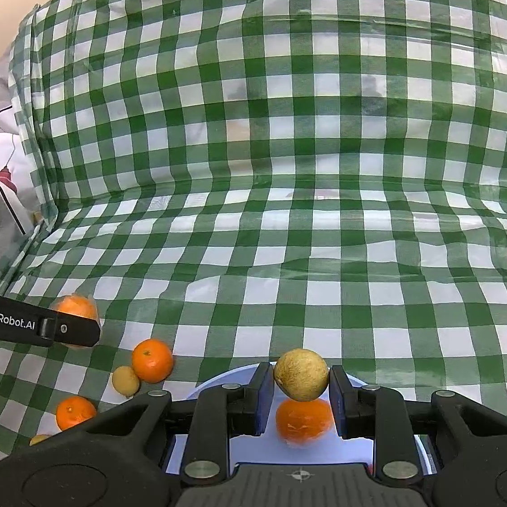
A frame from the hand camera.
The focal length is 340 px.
| camera-to-small yellow fruit at <126, 382> distance (millimeters) | 255 |
| deeper object, the checked cloth vs the pale yellow-brown round fruit at <300, 370> | checked cloth |
| the pale yellow-brown round fruit at <300, 370> span across (millimeters) | 23 |
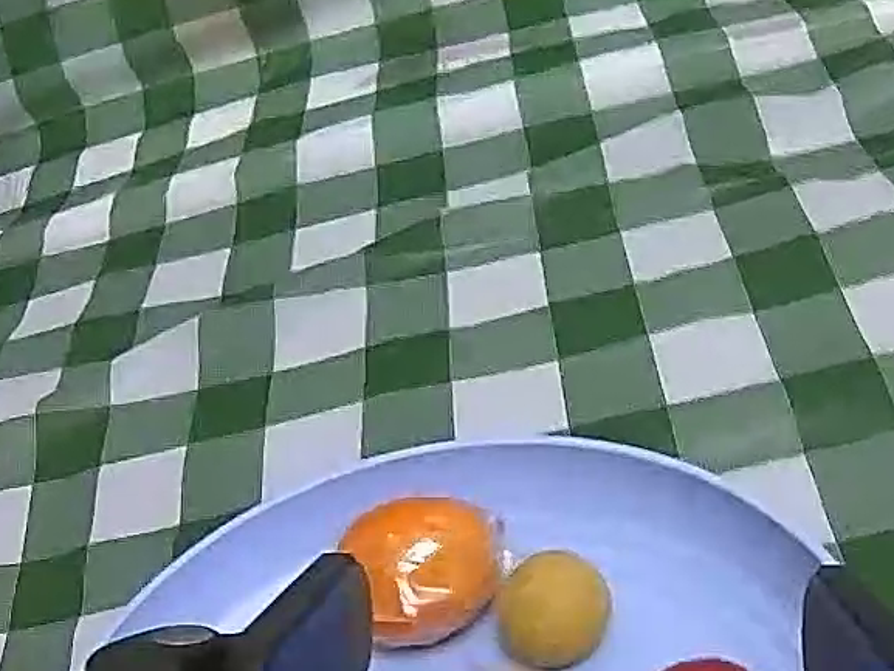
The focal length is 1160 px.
| camera-to-small yellow fruit at <550, 605> distance (millimeters) | 259 |
| the small yellow fruit at <550, 605> span across (millimeters) | 26 |
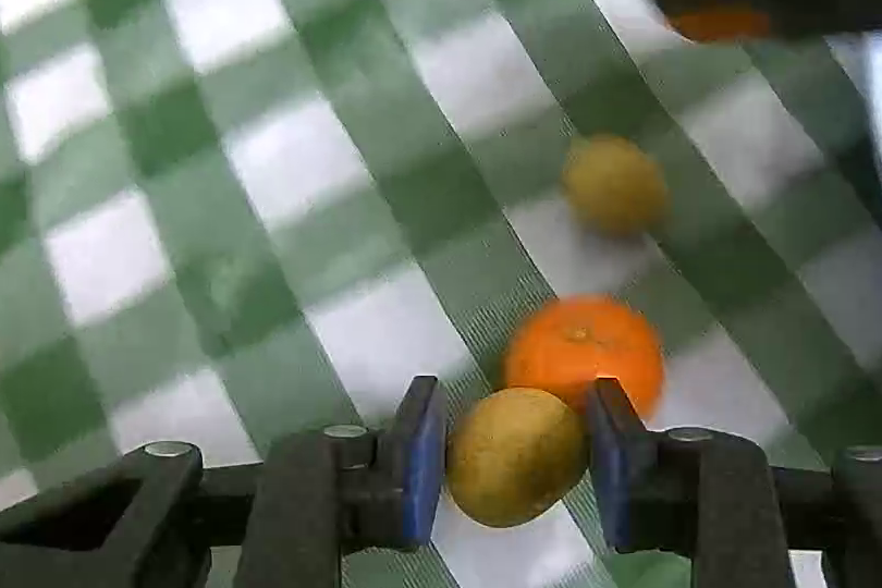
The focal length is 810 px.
| camera-to-yellow-green fruit at <521, 450> distance (millimeters) | 134 |
| the yellow-green fruit at <521, 450> span across (millimeters) | 26 |
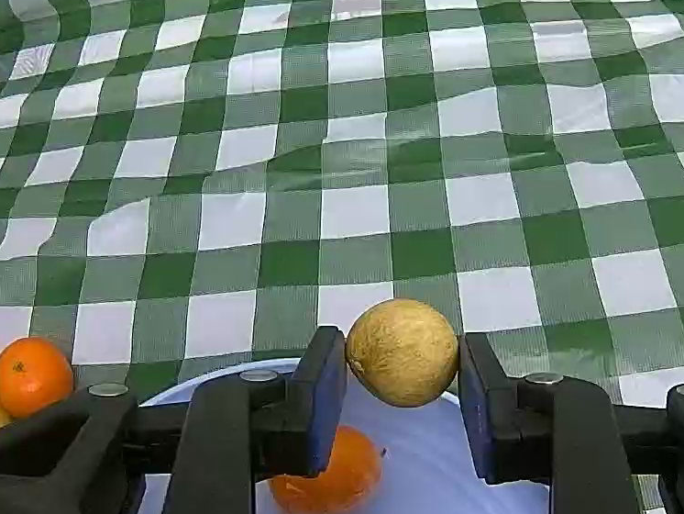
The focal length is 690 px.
| camera-to-pale yellow-brown round fruit at <401, 342> distance (millimeters) | 133 |
